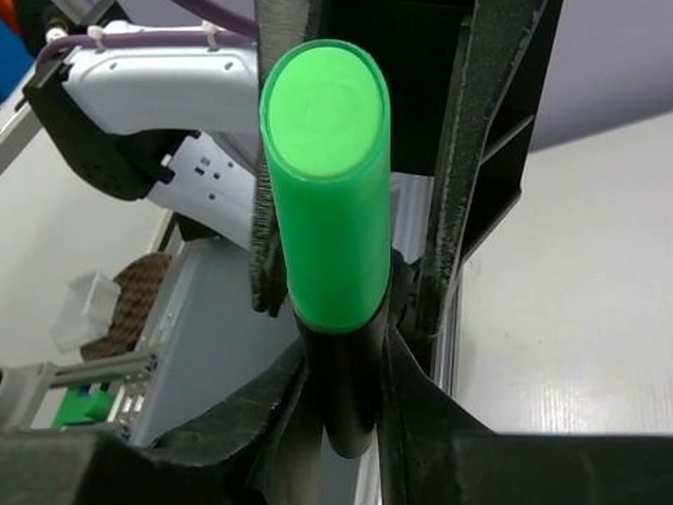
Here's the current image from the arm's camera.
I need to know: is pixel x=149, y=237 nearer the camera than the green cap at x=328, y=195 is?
no
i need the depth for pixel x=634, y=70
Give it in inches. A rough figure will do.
24 inches
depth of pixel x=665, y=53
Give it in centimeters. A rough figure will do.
60 centimeters
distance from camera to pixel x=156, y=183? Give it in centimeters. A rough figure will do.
45 centimeters
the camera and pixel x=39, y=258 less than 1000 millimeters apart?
no
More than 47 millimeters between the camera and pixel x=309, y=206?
yes
